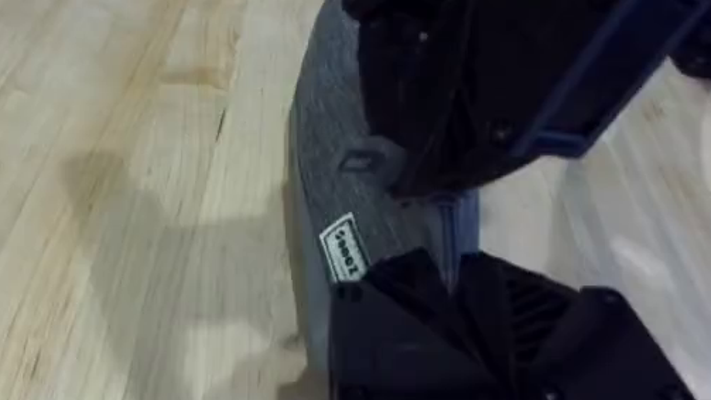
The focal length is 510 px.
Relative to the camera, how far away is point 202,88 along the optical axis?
1.133ft

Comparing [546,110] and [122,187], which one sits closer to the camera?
[546,110]

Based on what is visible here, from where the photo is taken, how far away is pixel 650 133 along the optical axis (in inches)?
16.24

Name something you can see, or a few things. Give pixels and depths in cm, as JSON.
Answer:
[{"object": "white label", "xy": [342, 246], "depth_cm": 20.8}]

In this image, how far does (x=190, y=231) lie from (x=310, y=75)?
0.106 metres

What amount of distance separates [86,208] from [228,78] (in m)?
0.137

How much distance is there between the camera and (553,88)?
117 millimetres

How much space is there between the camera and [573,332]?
0.147 metres

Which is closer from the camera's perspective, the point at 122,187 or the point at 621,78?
the point at 621,78

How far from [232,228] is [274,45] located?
17.1cm

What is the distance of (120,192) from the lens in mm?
280

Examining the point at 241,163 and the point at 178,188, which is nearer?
the point at 178,188

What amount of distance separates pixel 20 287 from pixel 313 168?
0.152 m

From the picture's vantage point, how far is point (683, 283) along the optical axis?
0.322 metres

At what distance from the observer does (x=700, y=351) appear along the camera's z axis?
0.294m

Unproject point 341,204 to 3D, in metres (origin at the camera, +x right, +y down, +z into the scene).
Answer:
(-0.006, 0.002, 0.212)

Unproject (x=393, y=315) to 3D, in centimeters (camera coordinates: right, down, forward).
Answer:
(1.1, 3.3, 14.8)

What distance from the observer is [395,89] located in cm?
17.0
